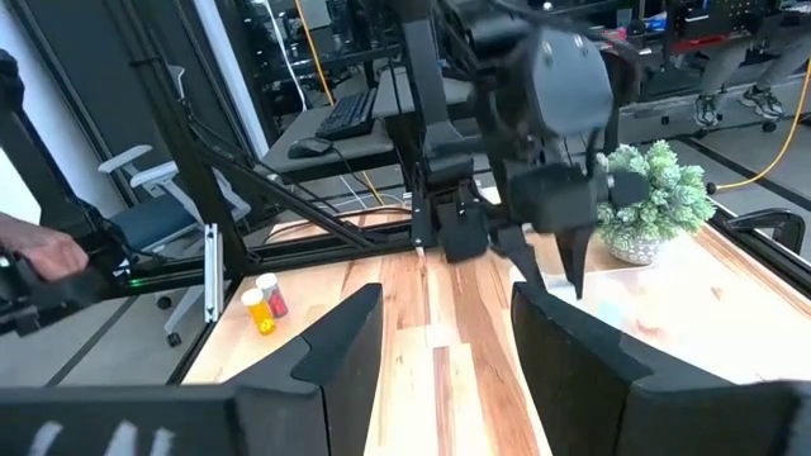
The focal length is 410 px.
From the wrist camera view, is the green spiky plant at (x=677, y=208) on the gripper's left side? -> No.
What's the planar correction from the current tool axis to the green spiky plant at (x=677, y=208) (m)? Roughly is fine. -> right by 0.28 and down by 0.09
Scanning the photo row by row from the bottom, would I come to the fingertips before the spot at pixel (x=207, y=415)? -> No.
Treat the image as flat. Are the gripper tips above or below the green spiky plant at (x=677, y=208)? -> Below.
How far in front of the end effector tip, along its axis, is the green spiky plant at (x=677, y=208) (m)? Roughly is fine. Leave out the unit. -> 0.34
